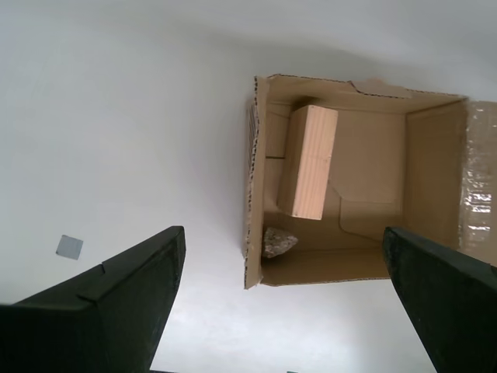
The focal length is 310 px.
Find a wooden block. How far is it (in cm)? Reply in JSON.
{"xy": [313, 123], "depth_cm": 33.3}
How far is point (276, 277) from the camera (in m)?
0.317
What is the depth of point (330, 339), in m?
0.440
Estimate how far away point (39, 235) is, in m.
0.348
